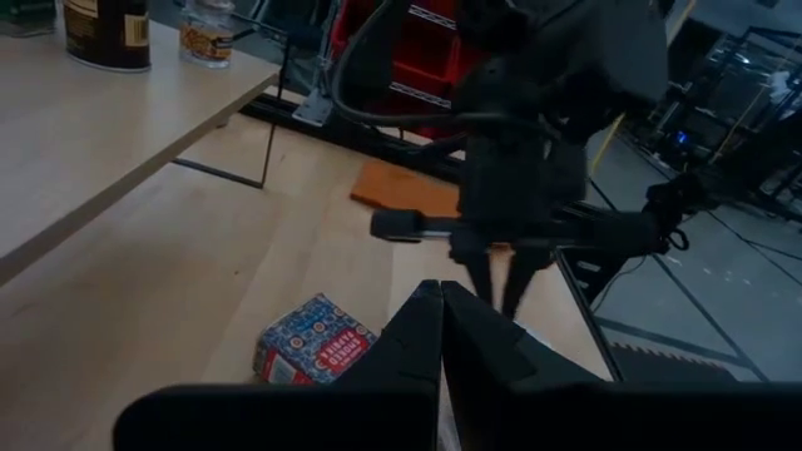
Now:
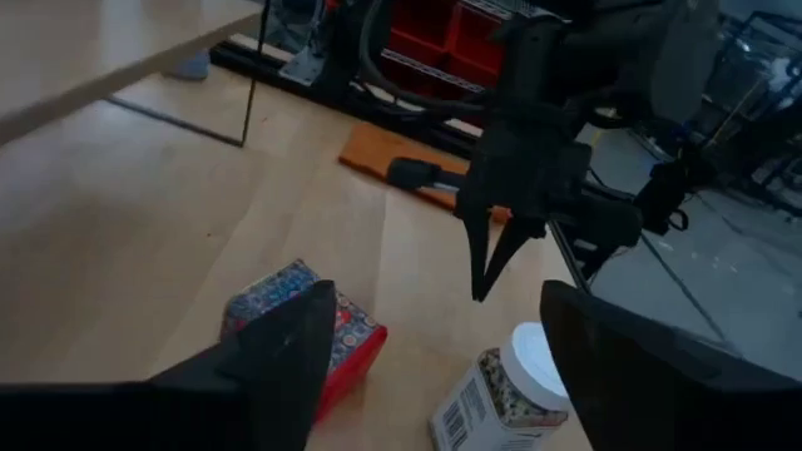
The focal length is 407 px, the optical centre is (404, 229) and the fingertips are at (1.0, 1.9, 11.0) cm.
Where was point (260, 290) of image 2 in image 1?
[287, 322]
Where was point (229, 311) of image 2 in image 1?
[262, 342]
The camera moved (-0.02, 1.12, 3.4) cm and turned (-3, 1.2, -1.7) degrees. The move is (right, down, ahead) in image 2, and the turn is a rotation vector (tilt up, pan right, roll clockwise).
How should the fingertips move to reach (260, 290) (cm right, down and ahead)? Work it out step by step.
Same point in image 1: (287, 322)
Lens distortion: small
Without the rotation = (287, 322) rotated by (3, -1.2, 1.7) degrees = (277, 297)
Disparity in x = 277 - 260 = 17 px
Pixels from centre = 277 - 404 = -127 px
Depth = (focal length × move right - pixels from centre × move ahead) / disparity = (407 × (-0.02) - (-127) × 3.4) / 17 = (-8.14 - (-431.8)) / 17 = 423.66 / 17 = 24.9 cm
Right of the camera = (x - centre x) × depth / focal length = (260 - 404) × 24.9 / 407 = -8.8 cm
Down from the camera = (y - centre y) × depth / focal length = (290 - 229) × 24.9 / 407 = 3.7 cm
From the fingertips = (right, down, depth) - fingertips = (-8.8, 3.7, 24.9) - (1.0, 1.9, 11.0) = (-9.8, 1.8, 13.9) cm
Between the fingers? no
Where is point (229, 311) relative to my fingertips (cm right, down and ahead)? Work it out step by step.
Same point in image 1: (262, 342)
Lens distortion: small
Without the rotation = (262, 342) rotated by (3, -1.2, 1.7) degrees = (251, 316)
Disparity in x = 251 - 229 = 22 px
Pixels from centre = 251 - 404 = -153 px
Depth = (focal length × move right - pixels from centre × move ahead) / disparity = (407 × (-0.02) - (-153) × 3.4) / 22 = (-8.14 - (-520.2)) / 22 = 512.06 / 22 = 23.3 cm
Right of the camera = (x - centre x) × depth / focal length = (229 - 404) × 23.3 / 407 = -10.0 cm
Down from the camera = (y - centre y) × depth / focal length = (311 - 229) × 23.3 / 407 = 4.7 cm
From the fingertips = (right, down, depth) - fingertips = (-10.0, 4.7, 23.3) - (1.0, 1.9, 11.0) = (-11.0, 2.8, 12.3) cm
Between the fingers? no
